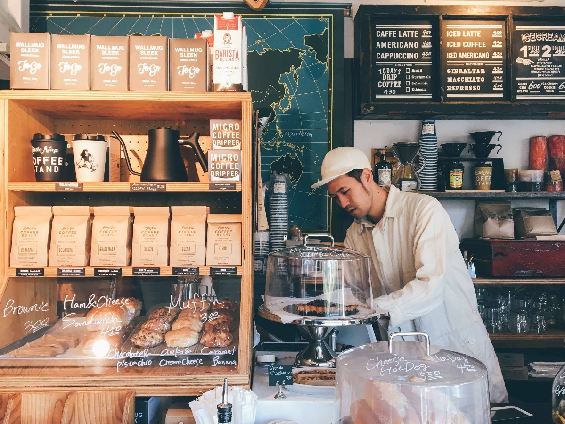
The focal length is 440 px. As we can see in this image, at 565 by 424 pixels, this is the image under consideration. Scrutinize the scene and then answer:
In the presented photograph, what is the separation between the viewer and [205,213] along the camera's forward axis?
79.3 inches

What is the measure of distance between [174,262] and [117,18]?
215cm

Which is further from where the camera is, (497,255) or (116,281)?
(497,255)

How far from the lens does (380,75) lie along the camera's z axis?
122 inches

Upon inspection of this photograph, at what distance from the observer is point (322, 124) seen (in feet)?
10.5

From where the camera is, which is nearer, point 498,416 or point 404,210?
point 498,416

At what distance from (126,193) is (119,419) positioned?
44.4 inches

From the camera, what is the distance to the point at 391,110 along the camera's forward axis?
3057 mm

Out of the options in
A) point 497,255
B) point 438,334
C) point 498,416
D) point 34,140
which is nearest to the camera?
point 498,416

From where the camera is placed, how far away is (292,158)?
319 cm

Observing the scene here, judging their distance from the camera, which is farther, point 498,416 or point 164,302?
point 164,302

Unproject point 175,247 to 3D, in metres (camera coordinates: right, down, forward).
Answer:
(-0.47, 0.15, 1.92)

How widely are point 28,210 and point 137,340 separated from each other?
755mm

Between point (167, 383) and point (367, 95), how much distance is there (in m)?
2.25

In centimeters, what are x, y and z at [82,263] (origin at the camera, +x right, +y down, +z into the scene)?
(-87, 22, 190)

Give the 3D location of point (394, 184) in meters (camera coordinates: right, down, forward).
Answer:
(0.79, -0.20, 3.12)

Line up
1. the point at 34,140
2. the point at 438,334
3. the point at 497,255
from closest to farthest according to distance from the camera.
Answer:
the point at 34,140 → the point at 438,334 → the point at 497,255

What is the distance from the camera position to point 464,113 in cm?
307

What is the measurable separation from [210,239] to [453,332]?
135cm

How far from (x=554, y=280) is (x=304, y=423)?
7.36 feet

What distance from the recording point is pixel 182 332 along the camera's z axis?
182 centimetres

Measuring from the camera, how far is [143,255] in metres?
1.91

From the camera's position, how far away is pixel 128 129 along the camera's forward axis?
7.62 ft
